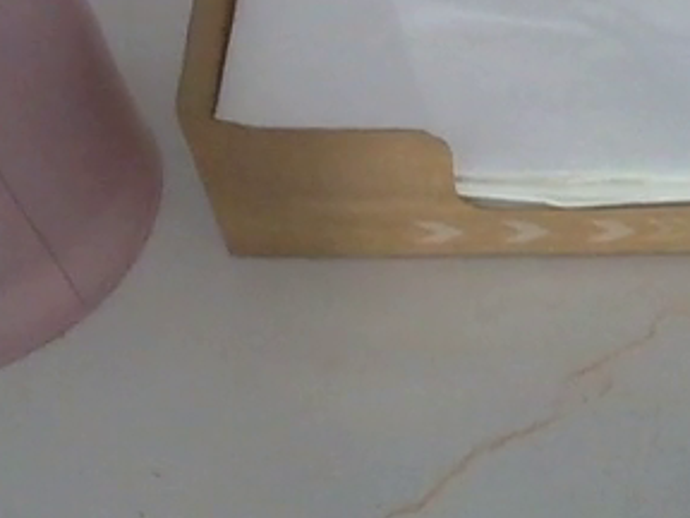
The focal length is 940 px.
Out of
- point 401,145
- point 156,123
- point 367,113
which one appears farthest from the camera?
point 156,123

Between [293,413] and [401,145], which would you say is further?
[293,413]

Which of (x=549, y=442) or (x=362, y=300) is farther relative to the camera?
(x=362, y=300)

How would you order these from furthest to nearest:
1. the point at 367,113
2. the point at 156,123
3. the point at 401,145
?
the point at 156,123
the point at 367,113
the point at 401,145

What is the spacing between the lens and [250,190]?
228 millimetres

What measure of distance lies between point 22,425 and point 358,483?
0.272ft

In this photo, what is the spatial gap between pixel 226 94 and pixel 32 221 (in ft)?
0.179

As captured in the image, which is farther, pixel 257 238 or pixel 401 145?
pixel 257 238

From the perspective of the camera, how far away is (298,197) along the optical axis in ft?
0.745

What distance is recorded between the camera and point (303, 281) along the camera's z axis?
0.249 meters

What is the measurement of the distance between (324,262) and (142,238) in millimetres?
50

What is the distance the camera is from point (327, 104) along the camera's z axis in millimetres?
232

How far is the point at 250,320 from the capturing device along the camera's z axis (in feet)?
0.805

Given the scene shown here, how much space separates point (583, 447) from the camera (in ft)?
0.707

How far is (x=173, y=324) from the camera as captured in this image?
248 millimetres

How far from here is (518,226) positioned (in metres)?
0.230

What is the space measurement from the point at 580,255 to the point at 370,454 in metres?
0.074

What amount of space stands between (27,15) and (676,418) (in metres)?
0.168

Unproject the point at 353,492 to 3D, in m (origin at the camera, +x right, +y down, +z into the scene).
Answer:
(0.002, 0.051, 0.217)

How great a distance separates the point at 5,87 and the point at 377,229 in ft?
0.302

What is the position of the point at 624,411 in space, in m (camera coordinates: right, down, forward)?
(0.065, 0.035, 0.219)

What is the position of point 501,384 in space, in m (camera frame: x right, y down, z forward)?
(0.037, 0.029, 0.226)

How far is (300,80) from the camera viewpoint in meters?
0.237
